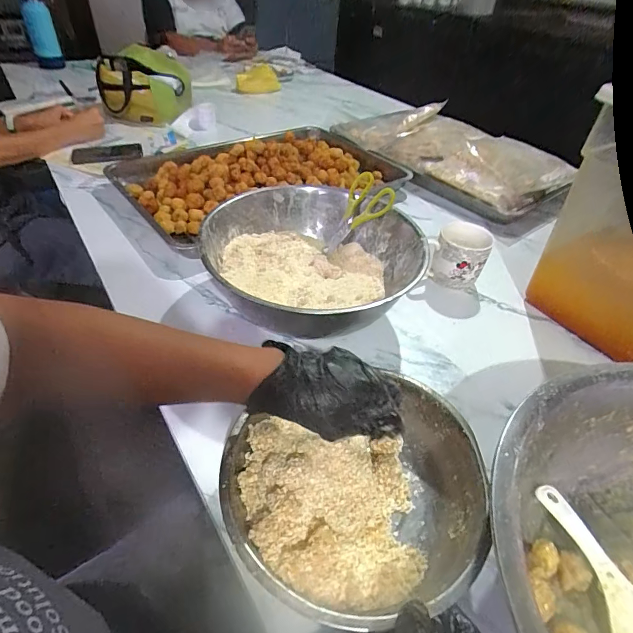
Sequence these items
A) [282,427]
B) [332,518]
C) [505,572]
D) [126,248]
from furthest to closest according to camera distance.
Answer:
[126,248] → [282,427] → [332,518] → [505,572]

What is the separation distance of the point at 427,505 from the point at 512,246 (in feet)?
2.00

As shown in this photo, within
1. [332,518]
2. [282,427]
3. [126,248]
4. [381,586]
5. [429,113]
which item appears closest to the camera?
[381,586]

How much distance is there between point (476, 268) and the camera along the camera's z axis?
65.4cm

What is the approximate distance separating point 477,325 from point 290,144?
2.011 ft

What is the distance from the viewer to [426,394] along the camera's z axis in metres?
0.43

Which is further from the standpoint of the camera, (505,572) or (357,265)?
(357,265)

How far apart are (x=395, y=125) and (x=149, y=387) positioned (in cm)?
102.5

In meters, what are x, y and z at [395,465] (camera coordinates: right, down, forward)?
(0.080, 0.152, 0.406)

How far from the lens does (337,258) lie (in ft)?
2.25

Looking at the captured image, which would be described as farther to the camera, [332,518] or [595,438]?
[595,438]

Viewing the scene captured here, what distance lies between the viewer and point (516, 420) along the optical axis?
34.6cm

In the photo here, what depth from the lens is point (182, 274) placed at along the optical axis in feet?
2.20

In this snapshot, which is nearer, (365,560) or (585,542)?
(365,560)

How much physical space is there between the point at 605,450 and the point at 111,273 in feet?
2.49

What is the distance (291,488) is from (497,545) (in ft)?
0.54

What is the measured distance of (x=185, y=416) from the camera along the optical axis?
18.20 inches

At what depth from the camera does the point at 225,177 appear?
0.82m

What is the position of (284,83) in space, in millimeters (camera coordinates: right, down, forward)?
(-139, -1020, 1745)

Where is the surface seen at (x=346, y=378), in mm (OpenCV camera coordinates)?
(26, 53, 344)

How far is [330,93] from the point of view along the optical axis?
1653 mm

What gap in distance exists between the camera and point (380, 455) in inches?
16.64

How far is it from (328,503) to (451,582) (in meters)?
0.12
